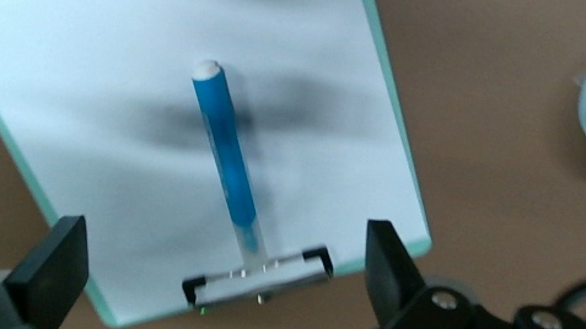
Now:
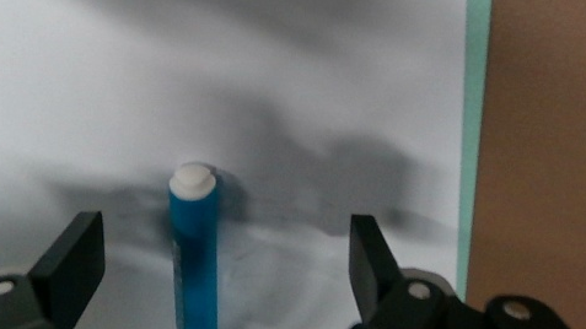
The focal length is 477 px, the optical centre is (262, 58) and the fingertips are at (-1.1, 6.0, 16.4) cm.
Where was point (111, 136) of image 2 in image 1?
[149, 56]
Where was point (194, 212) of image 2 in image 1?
[211, 90]
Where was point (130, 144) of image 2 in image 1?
[163, 58]
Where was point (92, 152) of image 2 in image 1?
[140, 70]
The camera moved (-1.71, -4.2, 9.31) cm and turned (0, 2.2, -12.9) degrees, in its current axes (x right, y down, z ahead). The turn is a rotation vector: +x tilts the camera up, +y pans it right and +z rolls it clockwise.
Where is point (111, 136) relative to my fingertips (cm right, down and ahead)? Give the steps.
Match in image 1: (149, 56)
Lens distortion: small
With the camera's turn undone = (149, 56) rotated by (0, -2.2, 12.9) degrees = (133, 28)
Shift in y = 28 - 136 = -108 px
Pixels from centre = 28 - 58 = -30 px
Depth = (focal length * move down - pixels from centre * move ahead) / shift = (477 * (-4.2) - (-30) * 9.31) / (-108) = (-2003.4 - (-279.3)) / (-108) = -1724.1 / (-108) = 16.0 cm
Right of the camera = (x - centre x) * depth / focal length = (111 - 262) * 16.0 / 477 = -5.1 cm
Down from the camera = (y - centre y) * depth / focal length = (136 - 58) * 16.0 / 477 = 2.6 cm
Offset = (right, down, depth) - fingertips = (-5.1, 2.6, 16.0) - (-1.1, 6.0, 16.4) = (-4.0, -3.4, -0.4) cm
Would the fingertips close on that exact spot? no
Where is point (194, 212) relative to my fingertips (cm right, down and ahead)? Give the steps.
Match in image 1: (211, 90)
Lens distortion: small
With the camera's turn undone = (211, 90) rotated by (0, -2.2, 12.9) degrees = (187, 76)
Shift in y = 76 - 212 = -136 px
Pixels from centre = 76 - 58 = 18 px
Depth = (focal length * move down - pixels from centre * move ahead) / shift = (477 * (-4.2) - 18 * 9.31) / (-136) = (-2003.4 - 167.58) / (-136) = -2170.98 / (-136) = 16.0 cm
Right of the camera = (x - centre x) * depth / focal length = (194 - 262) * 16.0 / 477 = -2.3 cm
Down from the camera = (y - centre y) * depth / focal length = (212 - 58) * 16.0 / 477 = 5.2 cm
Offset = (right, down, depth) - fingertips = (-2.3, 5.2, 16.0) - (-1.1, 6.0, 16.4) = (-1.2, -0.8, -0.4) cm
Would the fingertips close on that exact spot? yes
